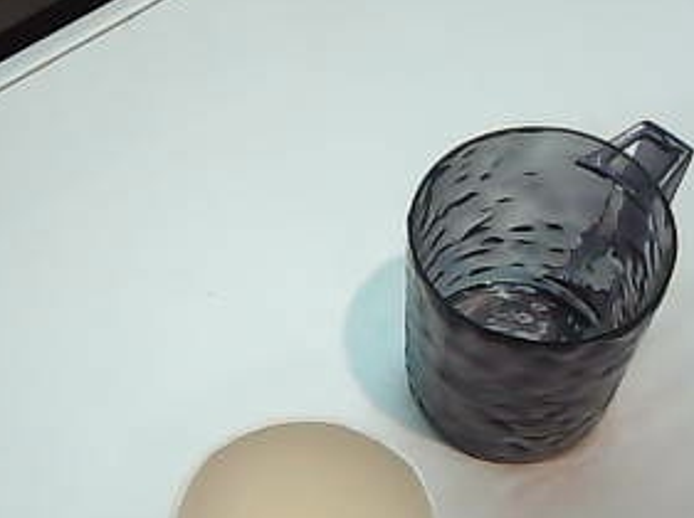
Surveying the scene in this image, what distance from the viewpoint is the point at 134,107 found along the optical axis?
49.0 cm

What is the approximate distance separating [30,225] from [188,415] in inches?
4.44

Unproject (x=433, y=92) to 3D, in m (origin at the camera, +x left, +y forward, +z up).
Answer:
(-0.037, 0.489, 0.072)

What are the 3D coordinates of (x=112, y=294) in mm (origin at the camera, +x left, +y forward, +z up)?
(94, 441, -14)

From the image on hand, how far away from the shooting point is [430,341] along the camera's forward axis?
0.35 metres

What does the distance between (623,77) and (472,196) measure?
0.14 m

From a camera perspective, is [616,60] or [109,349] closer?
[109,349]

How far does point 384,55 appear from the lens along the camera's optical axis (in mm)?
501

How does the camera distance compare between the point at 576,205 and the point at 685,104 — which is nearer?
the point at 576,205

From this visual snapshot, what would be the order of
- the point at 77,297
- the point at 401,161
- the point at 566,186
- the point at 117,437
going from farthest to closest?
the point at 401,161
the point at 77,297
the point at 117,437
the point at 566,186

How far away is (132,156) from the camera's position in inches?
18.74

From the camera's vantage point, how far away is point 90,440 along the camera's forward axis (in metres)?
0.41

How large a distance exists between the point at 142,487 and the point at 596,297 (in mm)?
176

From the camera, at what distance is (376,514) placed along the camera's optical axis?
35.1cm

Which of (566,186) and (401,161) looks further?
(401,161)

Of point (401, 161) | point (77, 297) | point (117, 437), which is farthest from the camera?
point (401, 161)

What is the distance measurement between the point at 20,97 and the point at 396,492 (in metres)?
0.27

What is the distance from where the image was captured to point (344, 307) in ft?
1.43

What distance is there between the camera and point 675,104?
48.1cm

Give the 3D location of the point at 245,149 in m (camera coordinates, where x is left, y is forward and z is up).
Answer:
(0.043, 0.476, 0.047)

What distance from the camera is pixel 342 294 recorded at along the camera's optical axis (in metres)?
0.44

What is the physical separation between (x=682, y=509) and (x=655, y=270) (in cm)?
9.8

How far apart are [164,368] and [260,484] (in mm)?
101
